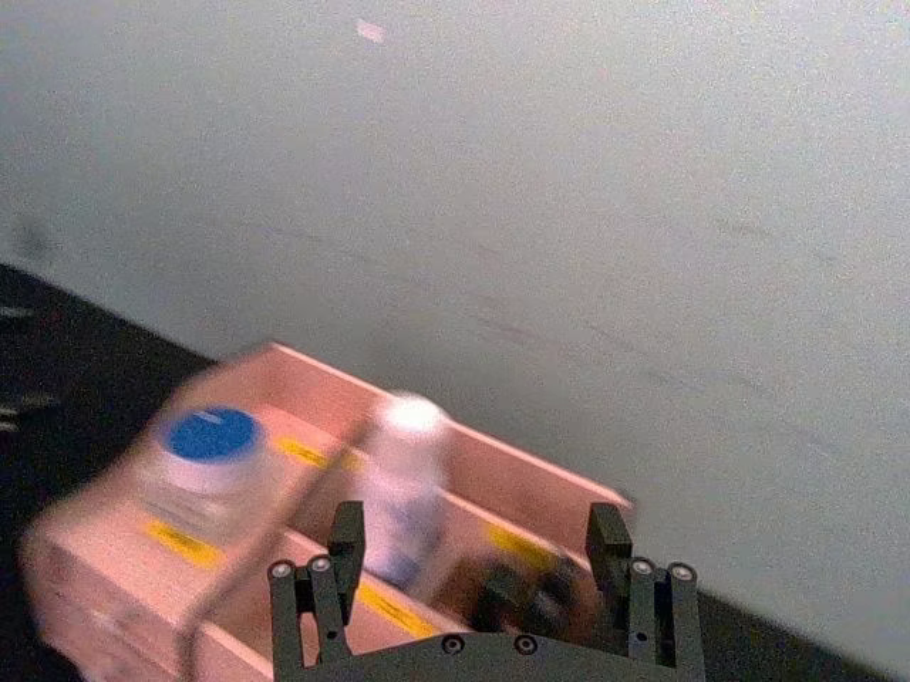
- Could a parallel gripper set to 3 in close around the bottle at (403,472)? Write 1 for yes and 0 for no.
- 1
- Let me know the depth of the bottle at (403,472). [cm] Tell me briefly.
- The depth of the bottle at (403,472) is 26.9 cm.
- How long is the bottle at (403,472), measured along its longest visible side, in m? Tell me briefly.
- In the real world, the longest dimension of the bottle at (403,472) is about 0.101 m.
